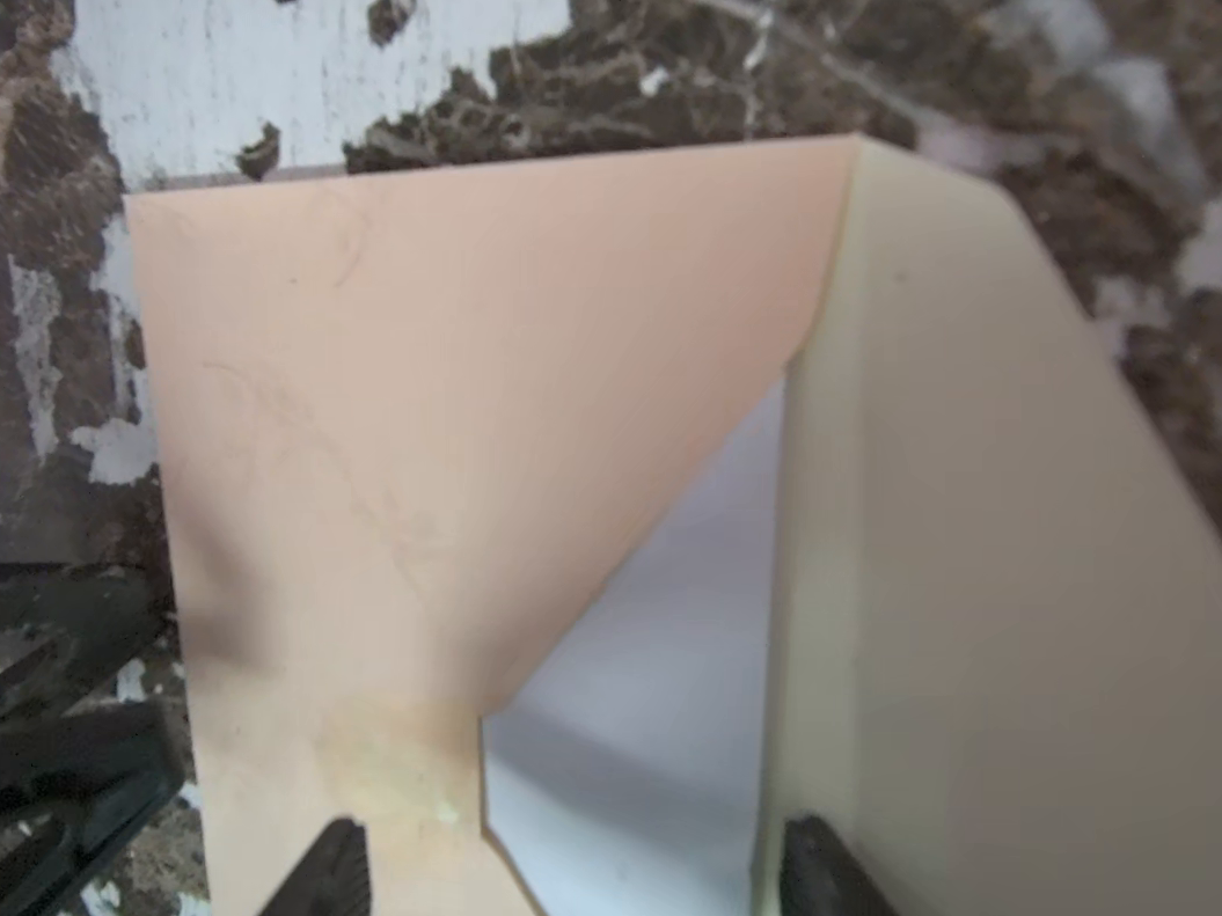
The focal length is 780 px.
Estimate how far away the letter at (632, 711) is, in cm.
10.7
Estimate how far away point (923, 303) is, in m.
0.083
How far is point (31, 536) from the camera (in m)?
0.157
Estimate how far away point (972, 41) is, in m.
0.078
